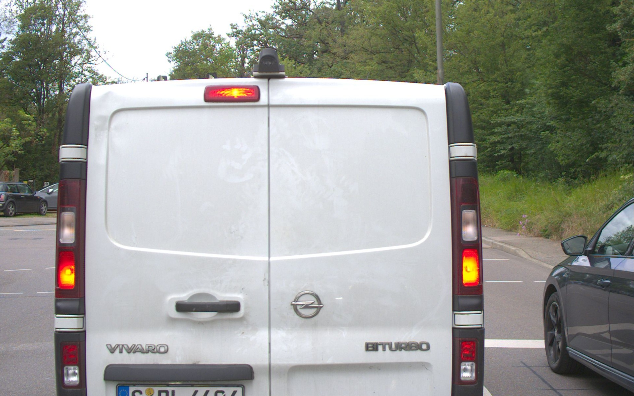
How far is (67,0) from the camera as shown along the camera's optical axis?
6693cm

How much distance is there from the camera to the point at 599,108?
106ft

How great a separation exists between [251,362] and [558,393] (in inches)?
161

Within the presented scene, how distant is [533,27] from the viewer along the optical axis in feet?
140

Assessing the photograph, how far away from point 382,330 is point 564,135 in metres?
34.5

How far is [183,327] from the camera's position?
4.59m

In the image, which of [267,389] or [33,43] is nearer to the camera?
[267,389]

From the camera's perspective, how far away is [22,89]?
65.9 meters

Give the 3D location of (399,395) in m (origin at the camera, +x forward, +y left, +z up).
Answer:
(4.62, -0.34, -0.82)

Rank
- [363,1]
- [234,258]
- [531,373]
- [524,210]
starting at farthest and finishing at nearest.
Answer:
[363,1] → [524,210] → [531,373] → [234,258]

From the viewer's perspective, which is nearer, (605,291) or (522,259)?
(605,291)

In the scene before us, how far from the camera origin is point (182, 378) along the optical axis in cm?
457

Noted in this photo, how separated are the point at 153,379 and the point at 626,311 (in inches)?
139

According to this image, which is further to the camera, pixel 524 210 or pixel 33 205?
pixel 33 205

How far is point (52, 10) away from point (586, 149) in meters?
40.2

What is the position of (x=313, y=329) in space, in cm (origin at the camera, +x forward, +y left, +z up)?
(463, 1, -55)

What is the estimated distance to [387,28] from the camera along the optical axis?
234 feet

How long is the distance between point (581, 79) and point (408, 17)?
33232mm

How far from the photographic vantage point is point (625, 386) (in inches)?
276

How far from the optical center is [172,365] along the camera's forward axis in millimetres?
4607

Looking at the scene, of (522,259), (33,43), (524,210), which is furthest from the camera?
(33,43)

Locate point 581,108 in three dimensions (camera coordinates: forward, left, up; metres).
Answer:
(33.44, -7.87, 2.51)

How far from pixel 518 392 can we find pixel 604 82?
27623mm
